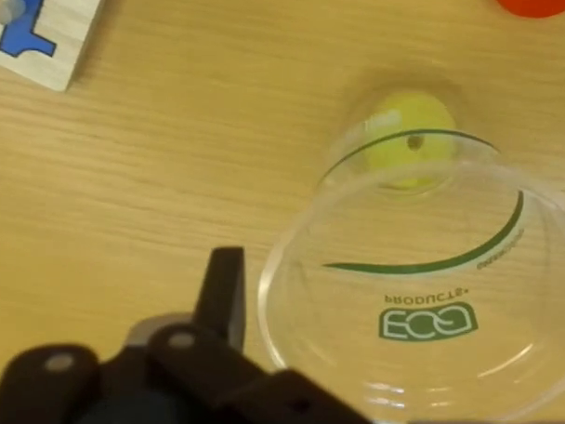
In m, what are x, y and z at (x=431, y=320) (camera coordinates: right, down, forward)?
(0.051, 0.037, 0.234)

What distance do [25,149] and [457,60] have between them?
0.18 meters

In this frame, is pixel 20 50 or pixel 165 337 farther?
pixel 20 50

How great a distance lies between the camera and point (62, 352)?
0.362 ft

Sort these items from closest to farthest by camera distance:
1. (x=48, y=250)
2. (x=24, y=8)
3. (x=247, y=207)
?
(x=24, y=8), (x=247, y=207), (x=48, y=250)

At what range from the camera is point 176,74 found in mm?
268

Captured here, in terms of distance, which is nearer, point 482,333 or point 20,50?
point 482,333

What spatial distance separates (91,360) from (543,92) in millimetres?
211

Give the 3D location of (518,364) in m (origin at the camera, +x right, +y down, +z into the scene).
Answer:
(0.071, 0.046, 0.207)

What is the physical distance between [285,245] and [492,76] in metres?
0.13

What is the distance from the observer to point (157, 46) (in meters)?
0.26

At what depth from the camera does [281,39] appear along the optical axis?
257mm

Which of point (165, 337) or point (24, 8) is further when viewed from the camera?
point (24, 8)

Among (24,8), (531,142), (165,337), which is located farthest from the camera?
(531,142)

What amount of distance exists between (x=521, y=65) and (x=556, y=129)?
1.27 inches

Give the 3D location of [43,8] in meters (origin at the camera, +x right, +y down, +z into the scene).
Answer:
(-0.086, -0.073, 0.245)

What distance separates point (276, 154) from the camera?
28.5 centimetres

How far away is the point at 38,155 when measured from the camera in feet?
0.96

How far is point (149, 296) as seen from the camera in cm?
33.4

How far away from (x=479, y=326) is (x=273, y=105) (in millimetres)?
116

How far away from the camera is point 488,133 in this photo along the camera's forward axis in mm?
272

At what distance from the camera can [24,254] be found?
325 mm

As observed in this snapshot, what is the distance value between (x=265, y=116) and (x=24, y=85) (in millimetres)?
98
